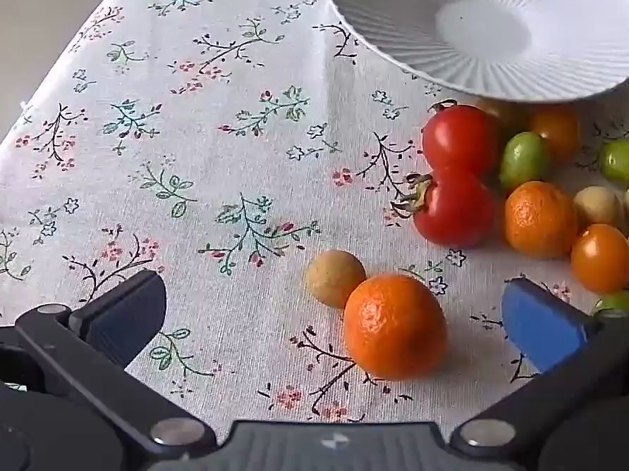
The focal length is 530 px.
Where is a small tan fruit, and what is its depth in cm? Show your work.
Location: (332, 275)
Endpoints: (317, 298), (350, 253)
Apparent size = √((350 − 317)² + (298 − 253)²) = 56 px
Real size ≈ 2.3 cm
Depth = focal length × real size ÷ apparent size = 530 × 2.3 ÷ 56 = 21.8 cm
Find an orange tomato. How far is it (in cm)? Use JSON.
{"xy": [602, 253], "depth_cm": 20.6}
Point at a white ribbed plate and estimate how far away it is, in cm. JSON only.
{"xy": [481, 5], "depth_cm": 34.2}
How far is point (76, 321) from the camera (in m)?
0.096
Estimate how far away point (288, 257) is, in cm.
23.5
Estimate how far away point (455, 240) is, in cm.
22.6
